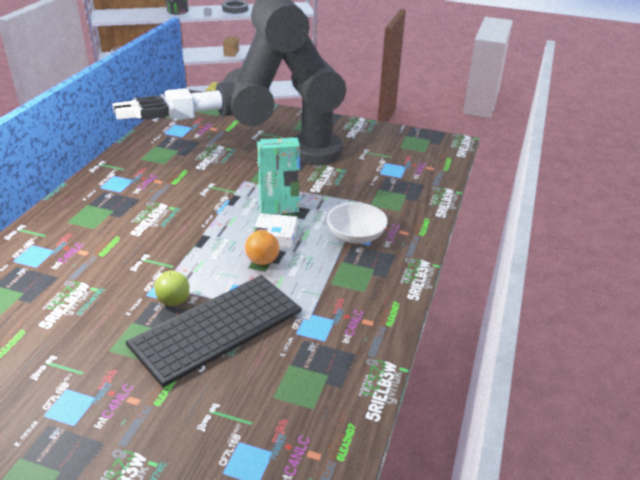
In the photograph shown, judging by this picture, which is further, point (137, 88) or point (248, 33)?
point (248, 33)

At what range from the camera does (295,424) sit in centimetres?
104.8

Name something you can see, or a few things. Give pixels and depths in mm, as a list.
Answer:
- bowl (356, 222): 1503 mm
- keyboard (211, 329): 1192 mm

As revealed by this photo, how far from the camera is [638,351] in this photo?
84.96 inches

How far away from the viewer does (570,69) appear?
4.193 metres

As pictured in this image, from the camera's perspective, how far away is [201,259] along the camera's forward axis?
138.7 centimetres

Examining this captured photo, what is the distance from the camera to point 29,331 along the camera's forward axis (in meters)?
1.202

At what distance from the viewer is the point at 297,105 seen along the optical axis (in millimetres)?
3646

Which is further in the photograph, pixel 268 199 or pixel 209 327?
pixel 268 199

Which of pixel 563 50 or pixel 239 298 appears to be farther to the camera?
pixel 563 50

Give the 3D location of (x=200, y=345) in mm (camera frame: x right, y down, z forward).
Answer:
(-211, 186, 1159)

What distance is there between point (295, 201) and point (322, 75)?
1.060 feet

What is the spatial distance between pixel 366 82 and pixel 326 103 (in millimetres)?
2390

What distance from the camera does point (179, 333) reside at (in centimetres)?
118.2

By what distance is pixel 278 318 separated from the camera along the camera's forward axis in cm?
122.5

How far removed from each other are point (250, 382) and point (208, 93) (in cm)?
77.6

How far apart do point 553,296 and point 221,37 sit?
3075 mm

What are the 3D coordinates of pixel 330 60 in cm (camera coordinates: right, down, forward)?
(6.7, -115.3, 421.4)
